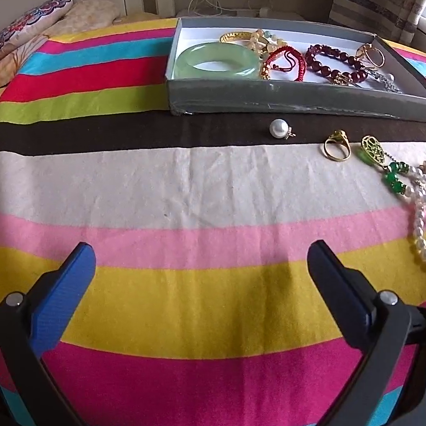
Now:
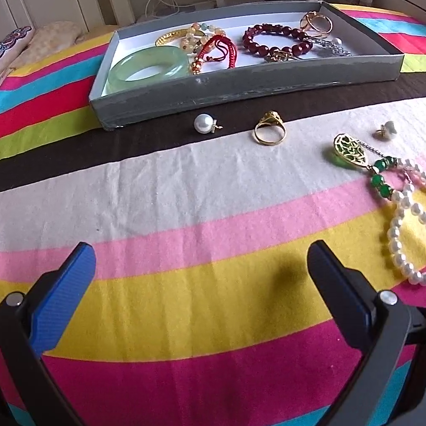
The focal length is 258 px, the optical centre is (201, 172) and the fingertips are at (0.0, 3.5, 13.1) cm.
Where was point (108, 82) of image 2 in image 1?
[177, 66]
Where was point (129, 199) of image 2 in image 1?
[203, 189]
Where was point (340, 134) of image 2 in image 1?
[392, 162]
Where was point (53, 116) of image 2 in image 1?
[106, 88]
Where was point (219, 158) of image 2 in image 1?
[293, 165]
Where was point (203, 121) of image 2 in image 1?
[279, 126]
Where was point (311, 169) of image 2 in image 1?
[370, 189]
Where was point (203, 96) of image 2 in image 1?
[276, 102]
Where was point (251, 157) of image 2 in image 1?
[321, 169]
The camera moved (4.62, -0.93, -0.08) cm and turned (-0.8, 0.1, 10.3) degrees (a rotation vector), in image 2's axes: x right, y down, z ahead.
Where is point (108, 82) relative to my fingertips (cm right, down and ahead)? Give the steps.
Same point in image 1: (177, 66)
Lens distortion: too large to triangulate
Depth by eye ≈ 21.2 cm
Right of the camera ≈ -8.4 cm
Down from the camera ≈ -8.2 cm
From the fingertips = (right, down, depth) − fingertips = (-8.4, -8.2, 21.2) − (0.0, 3.5, 13.1) = (-8.4, -11.7, 8.1) cm
Is that point where the fingertips would close? no
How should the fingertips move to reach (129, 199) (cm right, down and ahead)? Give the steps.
Same point in image 1: (203, 189)
Lens distortion: small
Corrected for the turn = (203, 189) rotated by (0.8, -0.1, -10.3) degrees = (205, 185)
Shift in x = 205 − 129 = 76 px
Pixels from centre = 205 − 201 = 4 px
Depth = (focal length × move right − pixels from centre × move ahead) / shift = (258 × 4.62 − 4 × (-0.08)) / 76 = (1191.96 − (-0.32)) / 76 = 1192.28 / 76 = 15.7 cm
Right of the camera = (x − centre x) × depth / focal length = (129 − 201) × 15.7 / 258 = -4.4 cm
Down from the camera = (y − centre y) × depth / focal length = (199 − 172) × 15.7 / 258 = 1.6 cm
From the fingertips = (right, down, depth) − fingertips = (-4.4, 1.6, 15.7) − (0.0, 3.5, 13.1) = (-4.4, -1.9, 2.6) cm
Is that point where the fingertips would close? no
